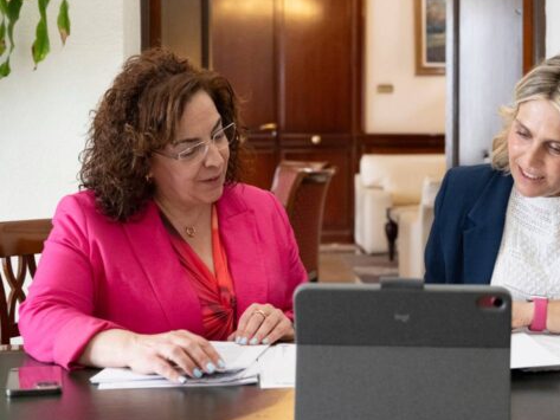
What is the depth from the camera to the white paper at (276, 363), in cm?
162.9
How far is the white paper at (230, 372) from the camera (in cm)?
154.9
